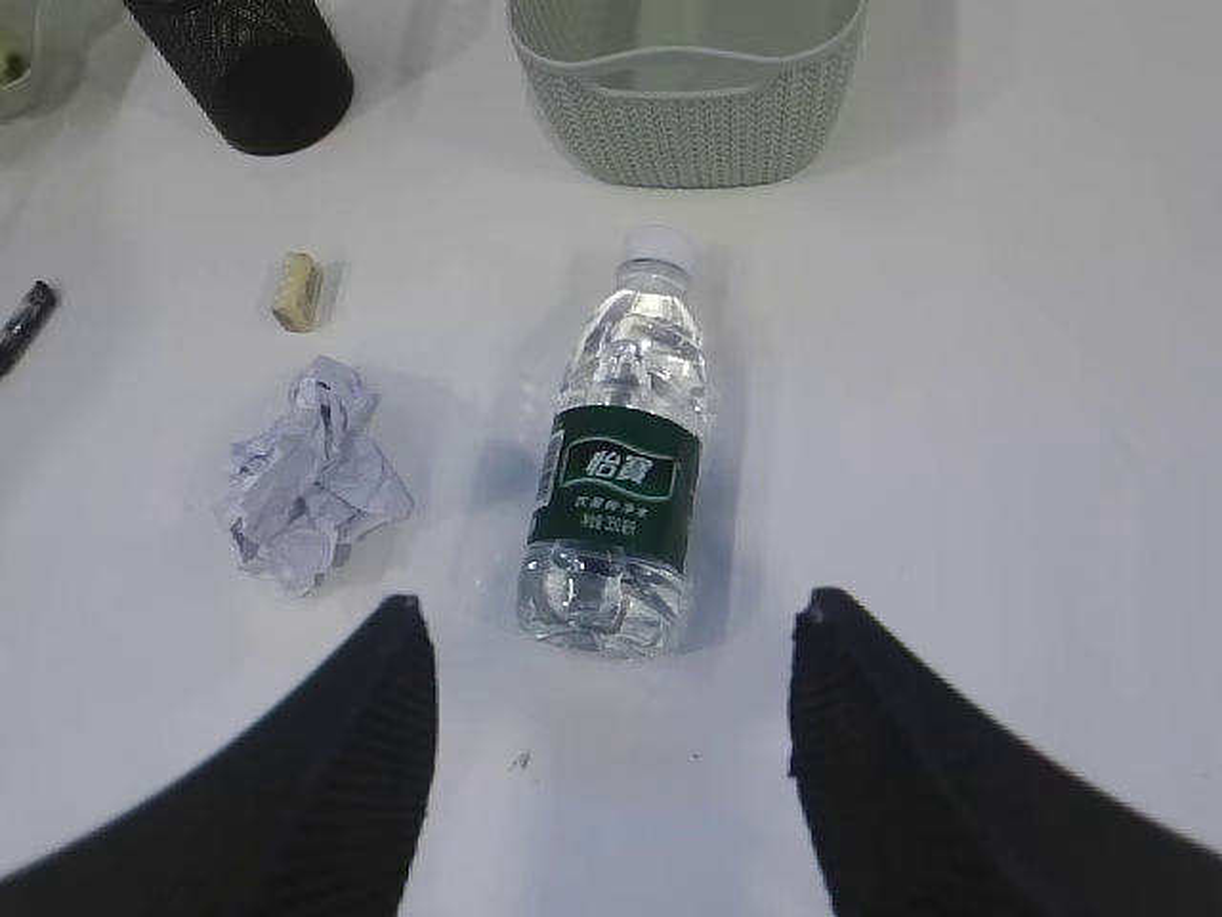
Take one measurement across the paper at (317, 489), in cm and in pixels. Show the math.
Real span ≈ 5.8 cm
Edge pixels: (268, 428), (357, 540)
Span in pixels = √((357 − 268)² + (540 − 428)²) = 143 px
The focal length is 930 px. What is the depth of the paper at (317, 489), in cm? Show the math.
Distance from the camera = focal length × real span / span in pixels = 930 × 5.8 / 143 = 37.7 cm
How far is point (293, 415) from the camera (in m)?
0.366
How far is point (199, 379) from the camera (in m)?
0.457
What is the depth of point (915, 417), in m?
0.391
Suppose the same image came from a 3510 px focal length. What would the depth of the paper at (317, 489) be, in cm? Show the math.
Distance from the camera = focal length × real span / span in pixels = 3510 × 5.8 / 143 = 142.4 cm
